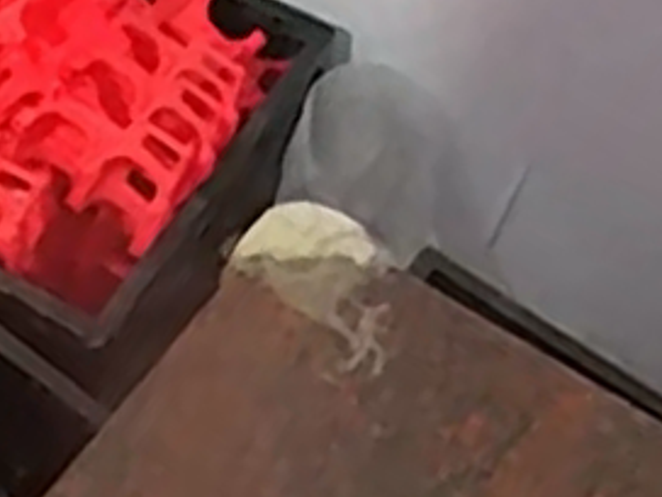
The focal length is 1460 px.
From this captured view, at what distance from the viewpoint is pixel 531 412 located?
0.80 meters

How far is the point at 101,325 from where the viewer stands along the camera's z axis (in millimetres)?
1153

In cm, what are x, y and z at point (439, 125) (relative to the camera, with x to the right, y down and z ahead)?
(9.9, -11.6, 141.6)

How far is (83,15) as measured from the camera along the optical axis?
1.21 metres

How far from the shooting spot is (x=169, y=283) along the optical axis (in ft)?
4.16

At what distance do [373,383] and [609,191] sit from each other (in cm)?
75.0

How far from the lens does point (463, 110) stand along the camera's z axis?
4.846 ft

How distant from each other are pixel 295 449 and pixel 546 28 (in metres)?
0.72

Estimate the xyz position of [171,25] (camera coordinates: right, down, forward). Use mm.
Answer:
(-142, -201, 1315)

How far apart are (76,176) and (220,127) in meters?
0.13

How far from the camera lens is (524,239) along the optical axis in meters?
1.56

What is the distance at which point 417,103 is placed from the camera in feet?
4.62

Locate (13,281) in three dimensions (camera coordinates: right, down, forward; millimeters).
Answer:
(-253, 29, 1159)

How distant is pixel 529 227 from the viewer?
1549 mm

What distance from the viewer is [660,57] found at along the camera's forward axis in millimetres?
1361
